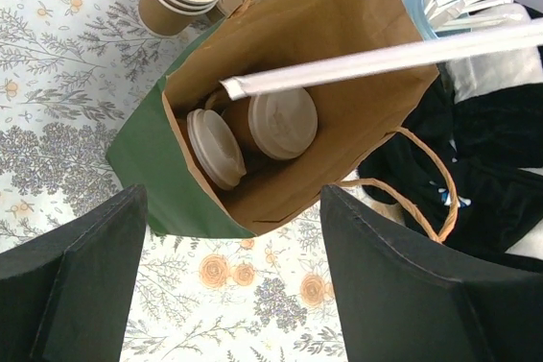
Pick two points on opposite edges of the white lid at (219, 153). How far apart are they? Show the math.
Physical size ≈ 8.5 cm
Opposite edges: (193, 110), (237, 184)
Size in the image = √((237 − 193)² + (184 − 110)²) = 86 px
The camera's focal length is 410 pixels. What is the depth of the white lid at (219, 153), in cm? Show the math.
Distance from the camera = focal length × physical size / size in the image = 410 × 8.5 / 86 = 40.5 cm
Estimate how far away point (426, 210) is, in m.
0.604
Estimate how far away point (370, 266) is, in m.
0.095
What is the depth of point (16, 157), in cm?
43.1
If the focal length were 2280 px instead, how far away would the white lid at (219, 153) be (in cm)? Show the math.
Distance from the camera = focal length × physical size / size in the image = 2280 × 8.5 / 86 = 225.3 cm
